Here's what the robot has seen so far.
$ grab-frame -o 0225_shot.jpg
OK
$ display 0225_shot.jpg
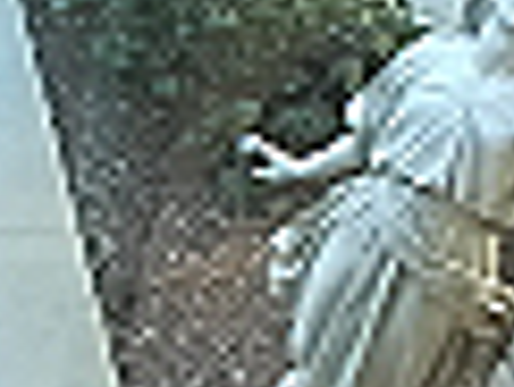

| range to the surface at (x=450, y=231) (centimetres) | 119 |
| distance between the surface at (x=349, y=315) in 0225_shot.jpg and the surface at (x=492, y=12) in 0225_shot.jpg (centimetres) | 51 |
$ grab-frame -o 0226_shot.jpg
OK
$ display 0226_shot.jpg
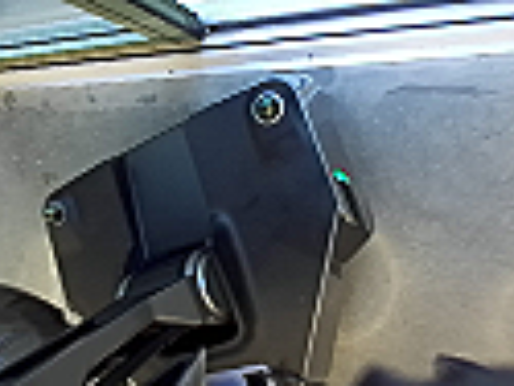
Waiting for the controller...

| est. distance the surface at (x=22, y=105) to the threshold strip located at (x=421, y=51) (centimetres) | 122 |
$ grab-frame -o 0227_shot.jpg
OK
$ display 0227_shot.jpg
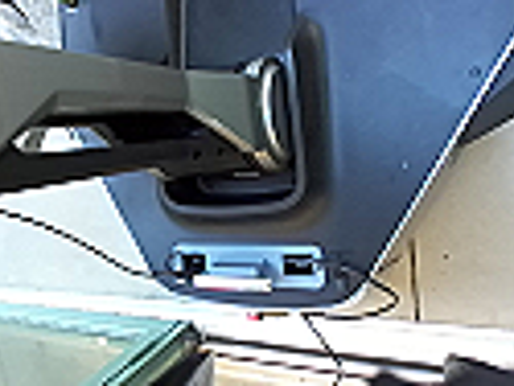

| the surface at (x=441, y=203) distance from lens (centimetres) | 67 |
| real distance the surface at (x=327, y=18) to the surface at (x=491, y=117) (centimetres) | 23 |
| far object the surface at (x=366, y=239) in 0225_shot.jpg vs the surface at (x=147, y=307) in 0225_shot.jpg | surface at (x=147, y=307) in 0225_shot.jpg |
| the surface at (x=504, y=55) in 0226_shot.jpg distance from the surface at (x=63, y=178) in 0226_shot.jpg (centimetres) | 122 |
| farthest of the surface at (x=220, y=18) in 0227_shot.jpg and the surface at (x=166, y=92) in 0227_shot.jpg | surface at (x=220, y=18) in 0227_shot.jpg |
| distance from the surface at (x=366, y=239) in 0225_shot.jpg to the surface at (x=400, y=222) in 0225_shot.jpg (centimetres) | 6 |
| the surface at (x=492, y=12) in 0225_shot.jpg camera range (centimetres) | 115 |
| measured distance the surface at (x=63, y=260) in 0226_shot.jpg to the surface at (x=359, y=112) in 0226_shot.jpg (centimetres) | 75 |
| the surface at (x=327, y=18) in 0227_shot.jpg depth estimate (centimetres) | 45 |
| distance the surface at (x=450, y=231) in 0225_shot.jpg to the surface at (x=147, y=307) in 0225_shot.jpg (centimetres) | 106 |
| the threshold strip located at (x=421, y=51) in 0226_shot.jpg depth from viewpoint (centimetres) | 79 |
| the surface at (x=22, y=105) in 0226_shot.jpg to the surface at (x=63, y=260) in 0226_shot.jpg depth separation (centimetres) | 43 |
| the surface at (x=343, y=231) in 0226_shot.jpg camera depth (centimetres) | 60 |
